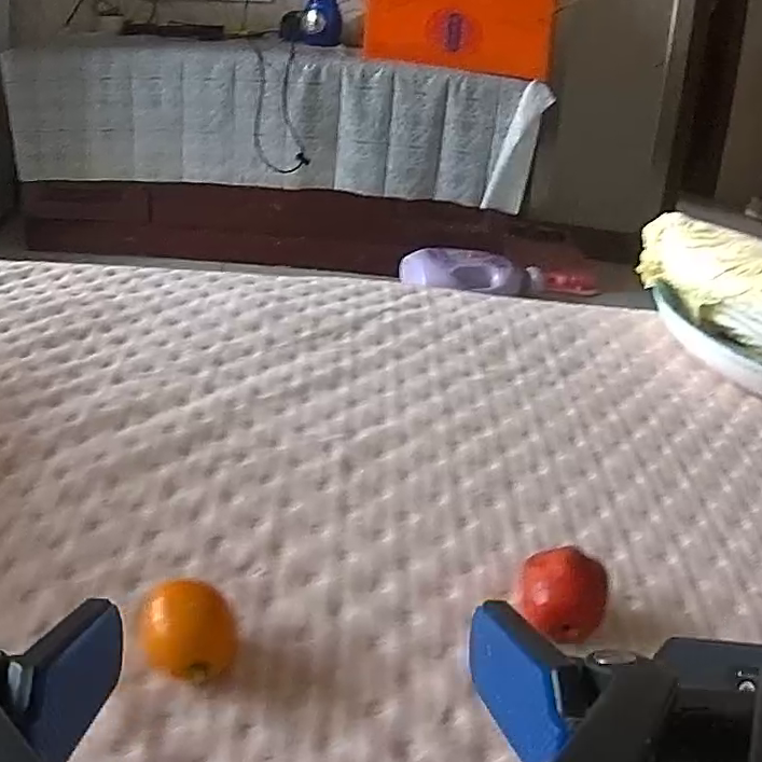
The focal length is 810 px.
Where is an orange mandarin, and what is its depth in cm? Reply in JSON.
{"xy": [189, 628], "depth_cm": 24.5}
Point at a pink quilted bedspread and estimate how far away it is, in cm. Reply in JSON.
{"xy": [300, 421], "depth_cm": 39.9}
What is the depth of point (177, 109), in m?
1.663
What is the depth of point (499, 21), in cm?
151.1
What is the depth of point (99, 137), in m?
1.713
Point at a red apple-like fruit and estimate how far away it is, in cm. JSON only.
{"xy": [562, 591], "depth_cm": 26.6}
